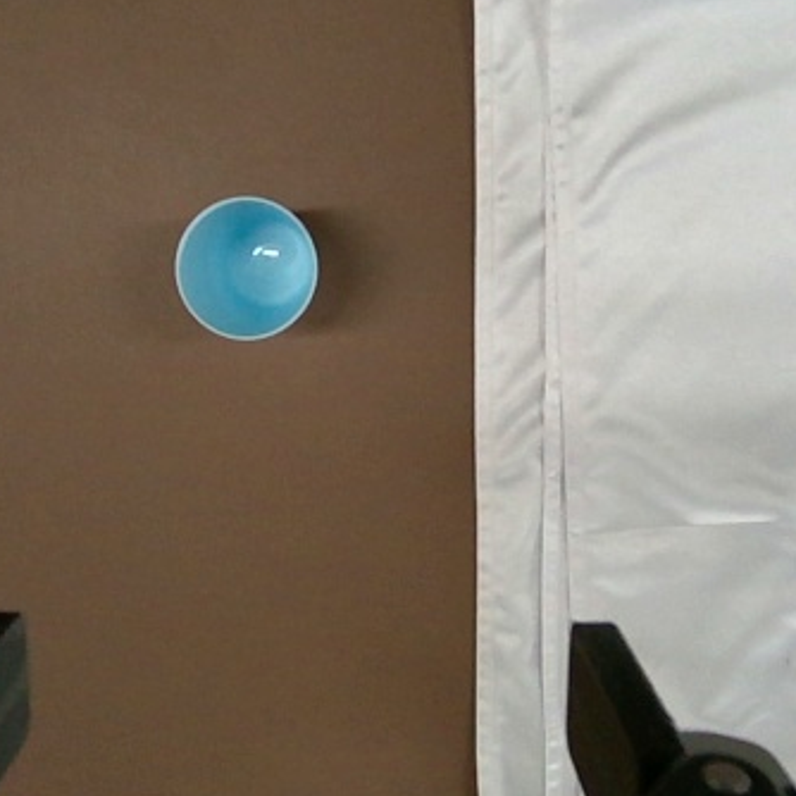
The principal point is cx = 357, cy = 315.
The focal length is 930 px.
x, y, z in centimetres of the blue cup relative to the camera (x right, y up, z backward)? [-6.9, 3.5, -57.4]
